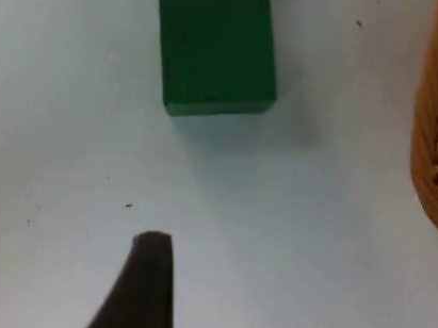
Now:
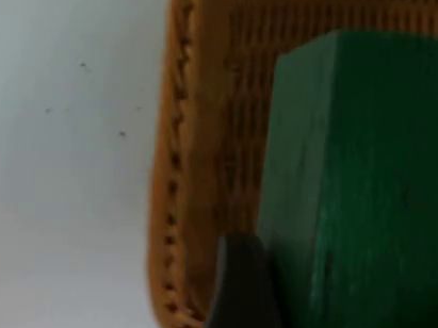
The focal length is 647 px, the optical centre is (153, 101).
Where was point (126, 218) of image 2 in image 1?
[351, 102]
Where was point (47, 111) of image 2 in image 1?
out of view
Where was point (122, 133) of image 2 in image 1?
[360, 22]
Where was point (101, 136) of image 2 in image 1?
[339, 22]
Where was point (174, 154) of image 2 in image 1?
out of view
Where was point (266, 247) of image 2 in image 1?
on the gripper
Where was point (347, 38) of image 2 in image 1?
moved
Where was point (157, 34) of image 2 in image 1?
out of view
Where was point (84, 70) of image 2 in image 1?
out of view
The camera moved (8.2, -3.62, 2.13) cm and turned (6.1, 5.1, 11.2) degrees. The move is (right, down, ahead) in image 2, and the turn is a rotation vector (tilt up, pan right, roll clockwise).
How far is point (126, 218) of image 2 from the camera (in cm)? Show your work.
Same point in image 1: (351, 102)
Lens distortion: small
With the camera's turn undone = (351, 102) rotated by (-6.1, -5.1, -11.2) degrees = (293, 138)
Parallax in x = 293 - 126 = 167 px
Pixels from centre = 293 - 153 = 140 px
Depth = (focal length * move right - pixels from centre * move ahead) / parallax = (647 * 8.2 - 140 * 2.13) / 167 = (5305.4 - 298.2) / 167 = 5007.2 / 167 = 30.0 cm
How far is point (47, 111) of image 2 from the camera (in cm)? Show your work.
Same point in image 1: out of view, so can't triangulate
Depth: about 31.4 cm
